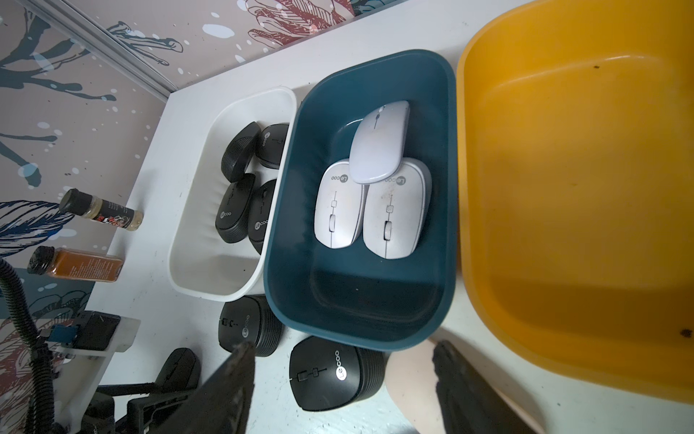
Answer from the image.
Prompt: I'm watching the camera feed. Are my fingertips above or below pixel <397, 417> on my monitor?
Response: above

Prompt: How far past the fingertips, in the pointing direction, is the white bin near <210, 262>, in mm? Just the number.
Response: 215

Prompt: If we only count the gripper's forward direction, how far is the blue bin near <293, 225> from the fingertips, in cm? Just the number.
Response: 16.4

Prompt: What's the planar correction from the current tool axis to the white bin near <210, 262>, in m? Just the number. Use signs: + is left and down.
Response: [0.193, 0.122]

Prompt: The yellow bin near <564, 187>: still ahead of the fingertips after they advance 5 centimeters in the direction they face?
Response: yes

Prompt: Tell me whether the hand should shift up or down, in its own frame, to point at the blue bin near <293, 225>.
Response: down

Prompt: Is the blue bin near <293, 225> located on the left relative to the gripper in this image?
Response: yes

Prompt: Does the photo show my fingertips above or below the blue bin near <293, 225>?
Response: below

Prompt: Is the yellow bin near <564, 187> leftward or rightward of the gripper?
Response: right

